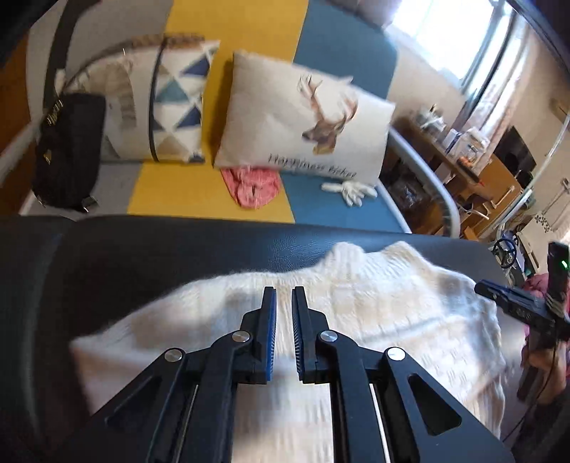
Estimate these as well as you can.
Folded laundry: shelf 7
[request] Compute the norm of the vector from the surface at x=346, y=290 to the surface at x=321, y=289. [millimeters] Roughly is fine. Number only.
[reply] 23
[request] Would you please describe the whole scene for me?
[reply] A black two-fingered gripper is held over a soft white piece of fabric spread on a dark surface. Behind it is a seat with yellow, blue and grey panels, holding patterned cushions and a few small items. On the right there is a cluttered desk near a bright window, and a hand holding another black device.
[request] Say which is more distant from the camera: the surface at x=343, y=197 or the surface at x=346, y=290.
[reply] surface at x=343, y=197
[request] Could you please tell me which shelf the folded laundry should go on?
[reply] Shelf 7
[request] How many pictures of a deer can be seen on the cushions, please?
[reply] Just one
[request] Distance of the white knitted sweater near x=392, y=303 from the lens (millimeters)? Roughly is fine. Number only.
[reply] 171
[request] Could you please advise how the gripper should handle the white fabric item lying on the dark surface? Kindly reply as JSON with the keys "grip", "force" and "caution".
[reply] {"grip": "pinch a raised fold between the fingertips", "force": "gentle but firm enough to stop the cloth slipping", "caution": "lift slowly and avoid dragging or snagging the fabric"}
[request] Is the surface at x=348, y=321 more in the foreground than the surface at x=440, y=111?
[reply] Yes.
